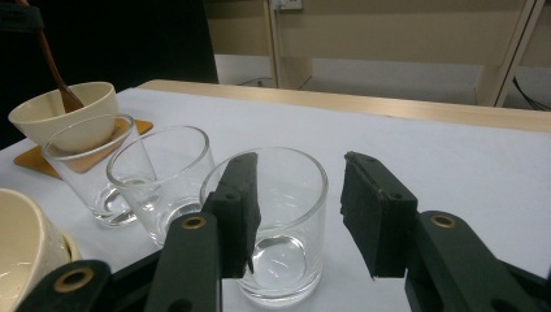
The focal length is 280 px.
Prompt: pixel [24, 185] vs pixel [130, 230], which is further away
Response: Pixel [24, 185].

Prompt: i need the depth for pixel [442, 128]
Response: 33.7 cm.

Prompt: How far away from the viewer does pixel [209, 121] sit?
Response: 41.9 cm.

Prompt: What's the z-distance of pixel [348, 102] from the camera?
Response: 46.2 cm.

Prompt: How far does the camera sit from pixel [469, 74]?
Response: 202.9 cm.

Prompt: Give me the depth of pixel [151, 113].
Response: 46.7 cm.

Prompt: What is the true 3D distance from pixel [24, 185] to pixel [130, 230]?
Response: 19.2 cm.

